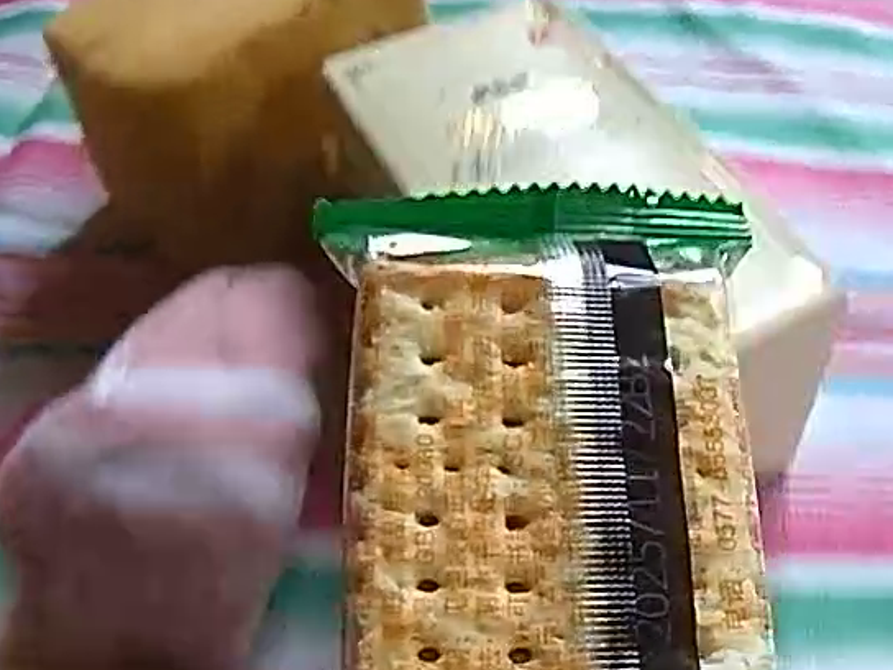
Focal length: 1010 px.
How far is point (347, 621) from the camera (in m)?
0.10
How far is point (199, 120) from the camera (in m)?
0.18
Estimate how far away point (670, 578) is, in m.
0.11
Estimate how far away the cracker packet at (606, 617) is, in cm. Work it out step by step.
Physical size ≈ 4.5 cm
Edges: (343, 621), (768, 615)
Size in the image = sqrt((768 - 343)^2 + (621 - 615)^2) = 425 px
Depth = focal length * physical size / size in the image = 1010 * 4.5 / 425 = 10.7 cm
